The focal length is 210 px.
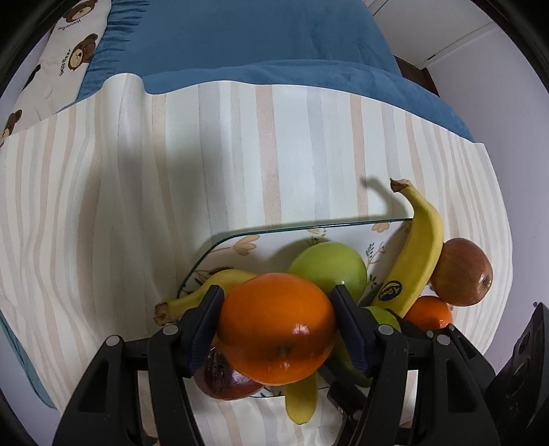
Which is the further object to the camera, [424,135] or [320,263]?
[424,135]

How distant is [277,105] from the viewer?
0.448 ft

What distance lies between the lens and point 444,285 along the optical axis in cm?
13.4

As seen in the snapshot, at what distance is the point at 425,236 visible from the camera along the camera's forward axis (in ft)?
0.459

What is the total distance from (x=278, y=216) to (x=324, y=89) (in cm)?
11.4

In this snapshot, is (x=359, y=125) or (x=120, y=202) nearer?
(x=120, y=202)

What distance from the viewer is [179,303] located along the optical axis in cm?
12.6

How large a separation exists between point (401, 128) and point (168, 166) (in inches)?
8.57

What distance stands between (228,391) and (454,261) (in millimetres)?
199

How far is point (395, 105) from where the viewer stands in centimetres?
16.8

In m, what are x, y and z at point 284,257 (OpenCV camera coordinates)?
(0.007, 0.019, 0.153)

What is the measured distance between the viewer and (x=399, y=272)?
6.11 inches

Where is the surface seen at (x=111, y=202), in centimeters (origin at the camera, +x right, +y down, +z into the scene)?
(-11.6, -2.1, 11.4)

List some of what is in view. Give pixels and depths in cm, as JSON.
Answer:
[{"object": "striped cloth", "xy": [137, 192], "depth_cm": 11.0}]

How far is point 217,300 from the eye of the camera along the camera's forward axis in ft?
0.316

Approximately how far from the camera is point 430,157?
182 millimetres

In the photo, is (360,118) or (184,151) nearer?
(184,151)

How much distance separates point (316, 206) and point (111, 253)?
158 mm
